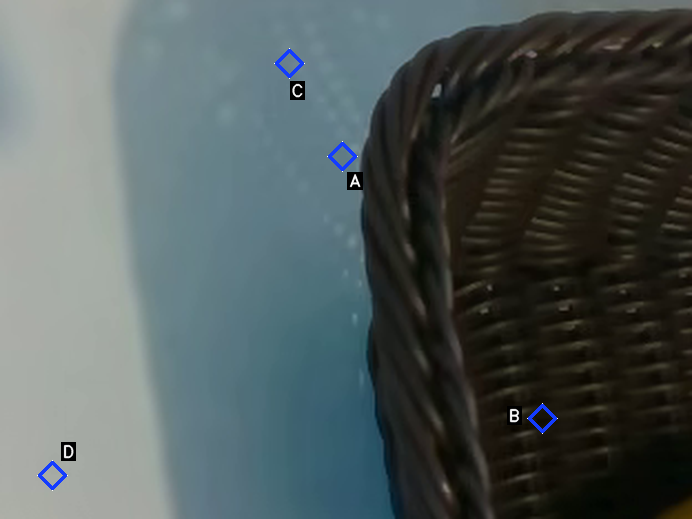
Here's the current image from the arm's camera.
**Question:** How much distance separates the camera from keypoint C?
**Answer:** 34.0 centimetres.

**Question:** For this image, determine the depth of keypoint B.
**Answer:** 33.9 centimetres.

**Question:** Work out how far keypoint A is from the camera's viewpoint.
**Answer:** 34.1 centimetres.

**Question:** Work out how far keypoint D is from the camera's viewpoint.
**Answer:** 29.9 centimetres.

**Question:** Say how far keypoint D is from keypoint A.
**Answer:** 12.1 centimetres.

